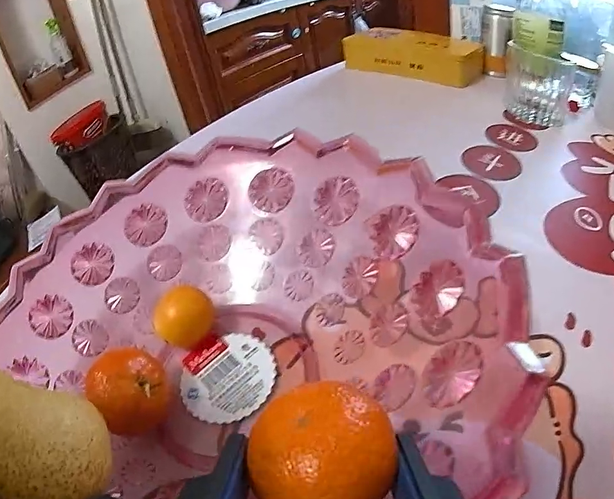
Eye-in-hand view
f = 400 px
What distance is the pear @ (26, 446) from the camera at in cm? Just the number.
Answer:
8.6
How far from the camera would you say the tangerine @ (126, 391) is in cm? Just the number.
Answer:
15.6
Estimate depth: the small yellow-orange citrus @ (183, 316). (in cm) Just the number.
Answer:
20.1
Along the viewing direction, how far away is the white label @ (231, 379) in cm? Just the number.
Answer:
19.5
